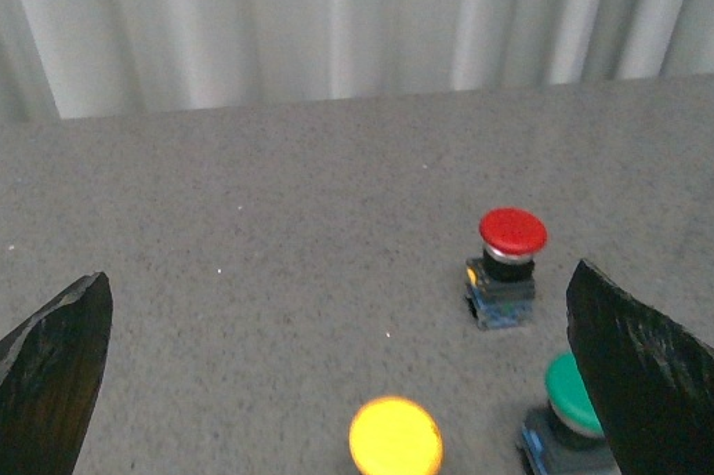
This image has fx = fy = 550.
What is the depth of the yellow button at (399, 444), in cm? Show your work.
Actual size ≈ 3.8 cm
Edge pixels: (350, 444), (442, 444)
Apparent size = 442 - 350 = 92 px
Distance = focal length * actual size / apparent size = 550 * 3.8 / 92 = 22.7 cm
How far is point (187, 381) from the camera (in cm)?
33.8
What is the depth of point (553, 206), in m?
0.441
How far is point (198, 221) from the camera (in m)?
0.462
